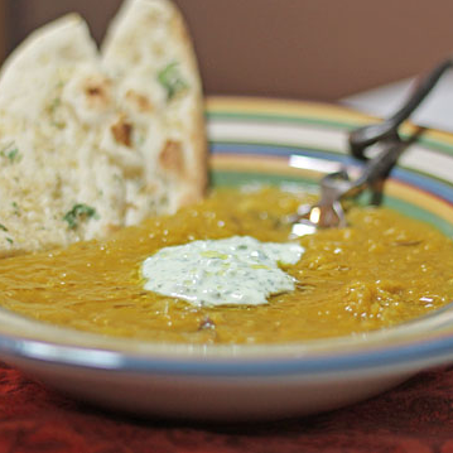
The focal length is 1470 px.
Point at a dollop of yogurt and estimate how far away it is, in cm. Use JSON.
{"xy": [222, 270], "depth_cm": 44.3}
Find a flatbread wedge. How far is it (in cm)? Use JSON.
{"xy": [90, 131], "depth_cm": 51.2}
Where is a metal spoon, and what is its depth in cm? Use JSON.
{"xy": [372, 165], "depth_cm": 52.6}
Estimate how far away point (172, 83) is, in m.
0.545
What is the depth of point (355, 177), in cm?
53.9
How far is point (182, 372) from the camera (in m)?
0.355
